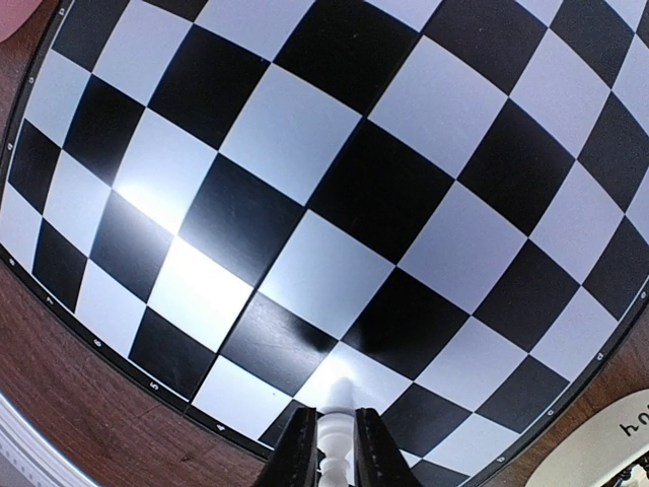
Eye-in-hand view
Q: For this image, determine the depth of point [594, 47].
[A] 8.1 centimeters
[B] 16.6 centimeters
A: A
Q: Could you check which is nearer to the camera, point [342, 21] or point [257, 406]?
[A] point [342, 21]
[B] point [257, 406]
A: A
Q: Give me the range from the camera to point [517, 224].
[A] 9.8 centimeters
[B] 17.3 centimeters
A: A
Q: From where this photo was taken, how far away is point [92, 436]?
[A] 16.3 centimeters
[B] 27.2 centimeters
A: A
